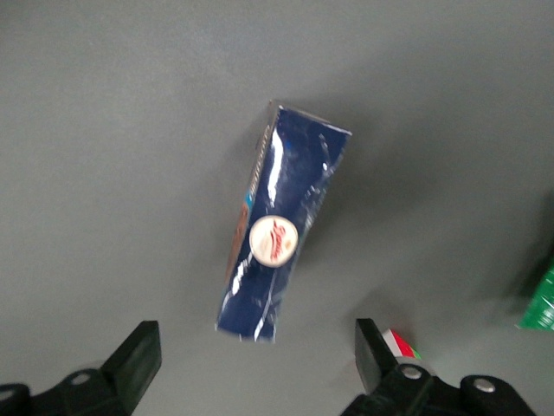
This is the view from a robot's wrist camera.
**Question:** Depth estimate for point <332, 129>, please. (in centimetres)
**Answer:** About 16.0 centimetres.

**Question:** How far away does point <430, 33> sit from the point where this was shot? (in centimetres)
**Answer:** About 22.7 centimetres.

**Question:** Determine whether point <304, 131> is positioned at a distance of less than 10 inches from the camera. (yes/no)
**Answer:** Yes.

